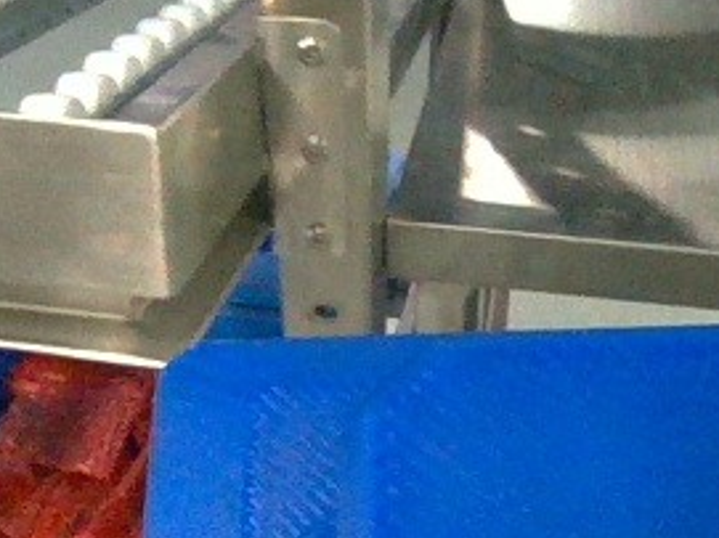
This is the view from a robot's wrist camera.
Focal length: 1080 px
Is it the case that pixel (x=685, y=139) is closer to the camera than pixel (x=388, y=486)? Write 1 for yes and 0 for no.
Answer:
0
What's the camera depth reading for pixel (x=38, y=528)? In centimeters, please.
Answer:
89 cm
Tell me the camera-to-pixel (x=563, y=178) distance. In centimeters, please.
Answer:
63 cm
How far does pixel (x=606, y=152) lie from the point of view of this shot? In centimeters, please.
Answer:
66 cm
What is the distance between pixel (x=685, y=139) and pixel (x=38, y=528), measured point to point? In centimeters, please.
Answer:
60 cm
